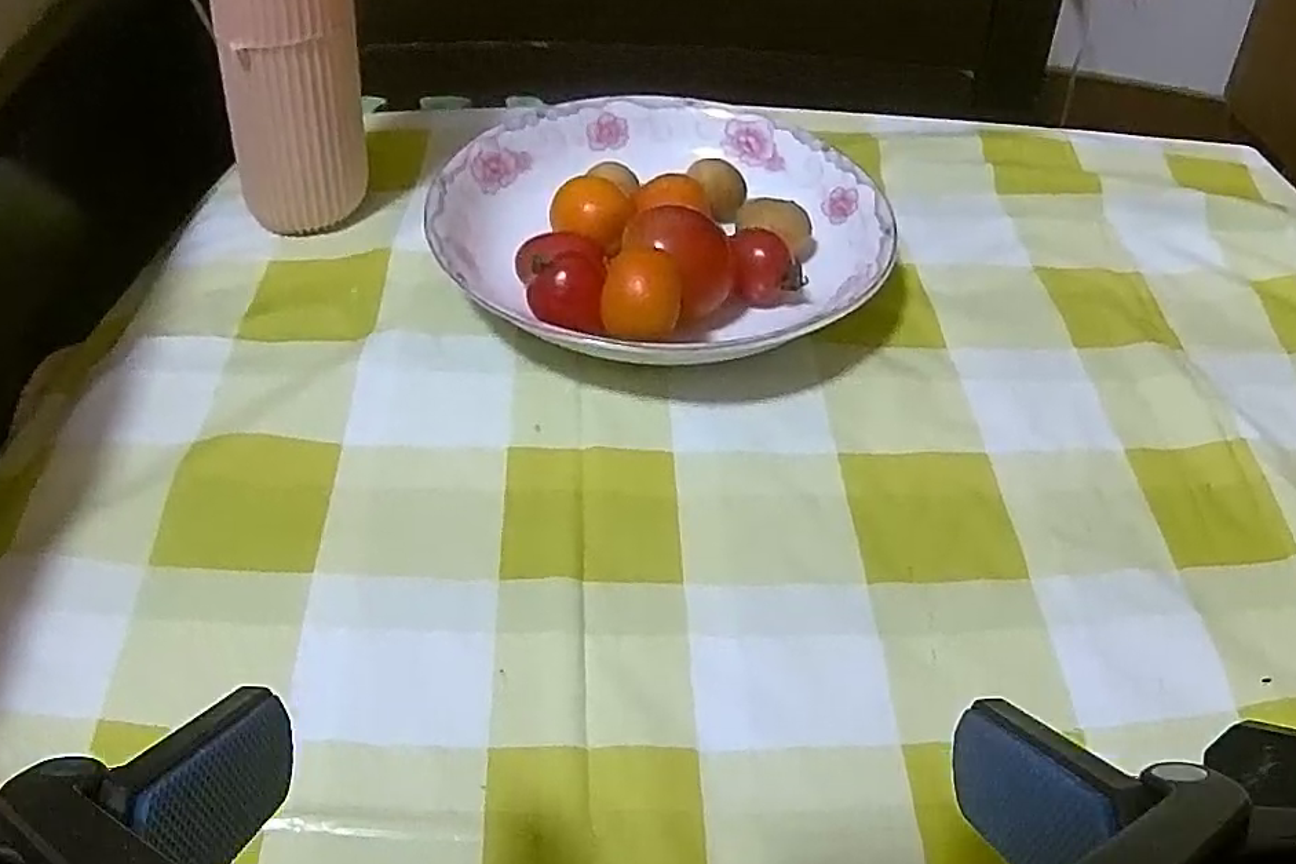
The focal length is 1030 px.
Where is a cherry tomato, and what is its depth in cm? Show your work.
Position in the image: (682, 233)
Opposite edges: (643, 210), (727, 300)
Size in pixels = √((727 - 643)² + (300 - 210)²) = 123 px
Actual size ≈ 4.4 cm
Depth = focal length · actual size / size in pixels = 1030 · 4.4 / 123 = 36.8 cm
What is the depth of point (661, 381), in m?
0.367
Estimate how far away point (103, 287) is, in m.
0.462
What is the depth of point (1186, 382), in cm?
37.4
